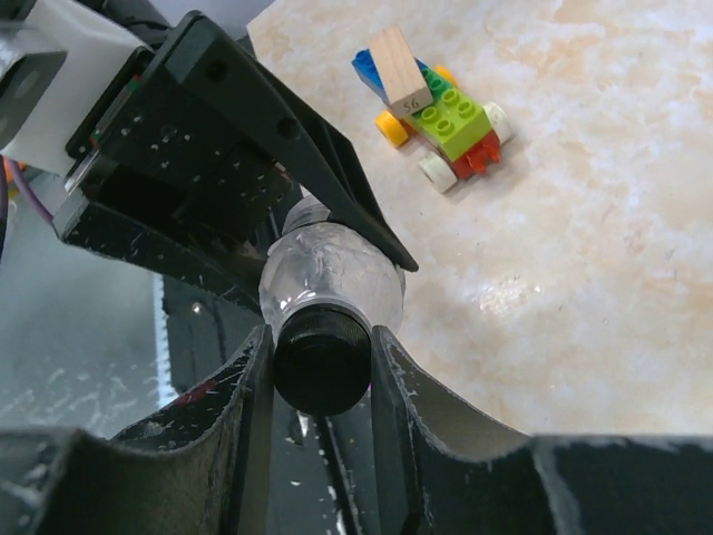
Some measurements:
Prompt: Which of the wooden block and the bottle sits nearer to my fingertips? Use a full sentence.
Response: Of the wooden block and the bottle, the one the claw is nearest to is the bottle.

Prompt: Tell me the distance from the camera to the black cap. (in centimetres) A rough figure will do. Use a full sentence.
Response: The camera is separated from the black cap by 14 cm.

